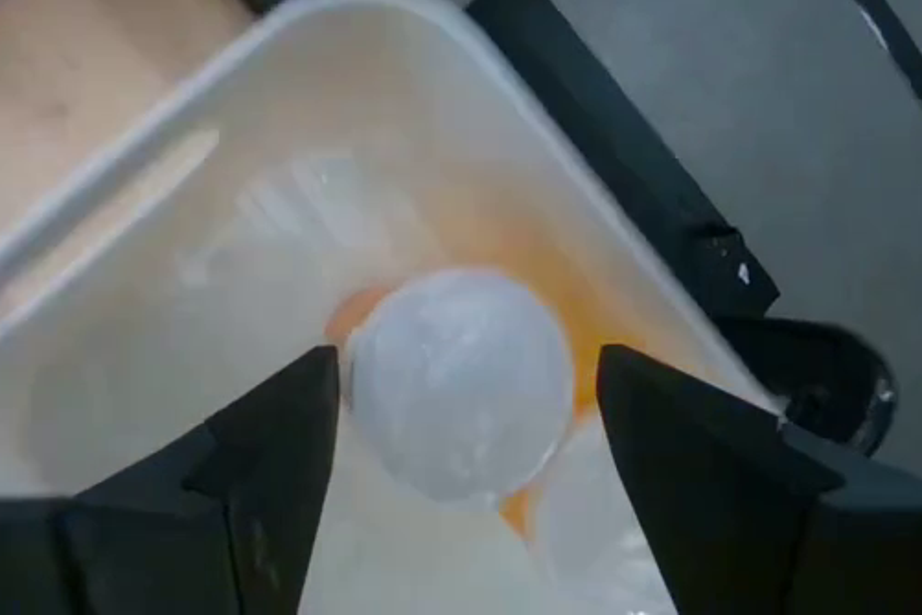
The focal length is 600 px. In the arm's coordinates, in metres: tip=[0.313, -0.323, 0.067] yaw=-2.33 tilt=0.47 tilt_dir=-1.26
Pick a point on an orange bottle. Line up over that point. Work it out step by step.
Orange bottle: at (462, 383)
Spot straight below the gripper: (466, 387)
Error right in the picture ~ -0.004 m
Error up in the picture ~ 0.002 m
Picture right, in the arm's axes = (cos(yaw), sin(yaw)) = (cos(-2.33), sin(-2.33)) = (-0.688, -0.725)
Picture up, in the arm's axes = (-sin(yaw), cos(yaw)) = (0.725, -0.688)
Move = error right * picture right + error up * picture up = -0.004 * (-0.688, -0.725) + 0.002 * (0.725, -0.688) = (0.004, 0.002) m
New position = tip + move = (0.313, -0.323) + (0.004, 0.002) = (0.317, -0.321) m
Length of the move = sqrt(0.004**2 + 0.002**2) = 0.004 m
Lined up before moving (within 0.02 m)? 0.004 < 0.02, so yes
